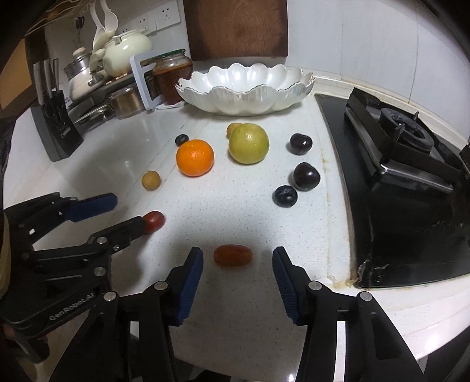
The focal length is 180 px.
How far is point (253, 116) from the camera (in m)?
0.299
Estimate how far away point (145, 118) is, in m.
0.377
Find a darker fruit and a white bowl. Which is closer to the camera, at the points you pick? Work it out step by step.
Darker fruit: at (305, 177), depth: about 16.7 cm
White bowl: at (261, 94), depth: about 22.8 cm
Compare the depths: 16.7 < 22.8
Answer: darker fruit
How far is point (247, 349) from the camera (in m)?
0.096
